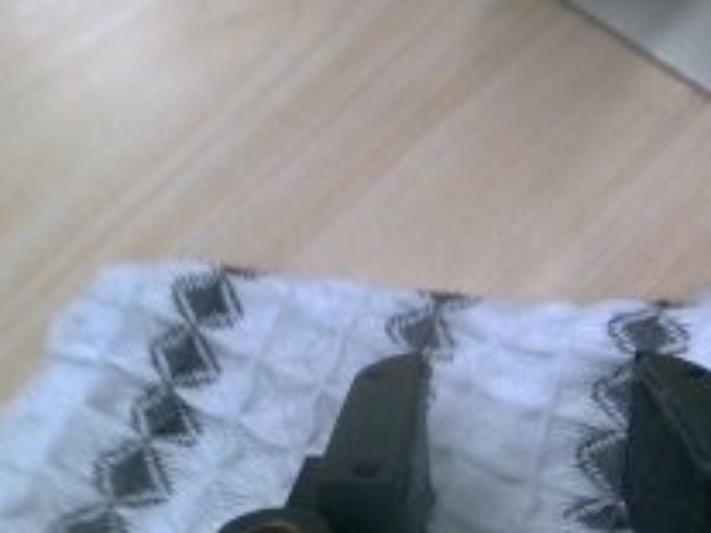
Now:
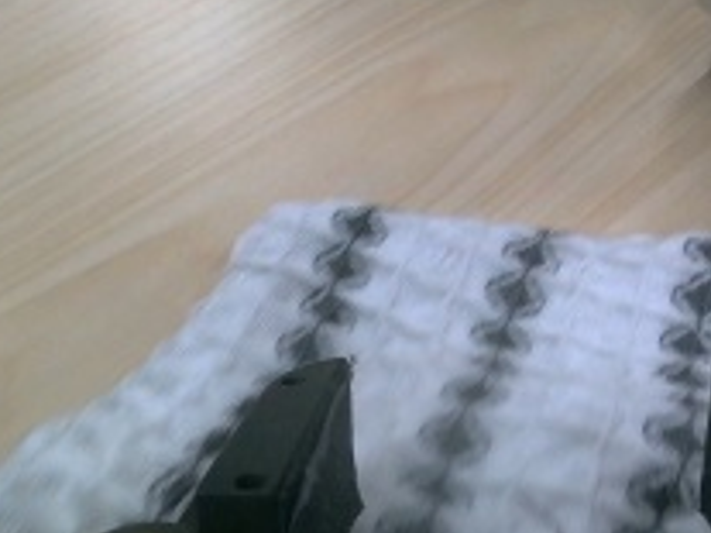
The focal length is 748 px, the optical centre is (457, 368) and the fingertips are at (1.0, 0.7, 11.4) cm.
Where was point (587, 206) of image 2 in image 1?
[387, 129]
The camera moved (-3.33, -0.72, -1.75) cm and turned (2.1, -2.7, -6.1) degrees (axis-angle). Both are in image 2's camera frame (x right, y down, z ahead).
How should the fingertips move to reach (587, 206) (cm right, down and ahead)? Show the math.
Match in image 1: (387, 129)
Lens distortion: small
Corrected for the turn = (387, 129) rotated by (-2.1, 2.7, 6.1) degrees = (447, 155)
Shift in x = 447 - 587 = -140 px
Pixels from centre = 447 - 457 = -10 px
Depth = (focal length × move right - pixels from centre × move ahead) / shift = (748 × (-3.33) - (-10) × (-1.75)) / (-140) = (-2490.84 - 17.5) / (-140) = -2508.34 / (-140) = 17.9 cm
Right of the camera = (x - centre x) × depth / focal length = (587 - 457) × 17.9 / 748 = 3.1 cm
Down from the camera = (y - centre y) × depth / focal length = (206 - 368) × 17.9 / 748 = -3.9 cm
Offset = (right, down, depth) - fingertips = (3.1, -3.9, 17.9) - (1.0, 0.7, 11.4) = (2.1, -4.6, 6.5) cm
Between the fingers? no
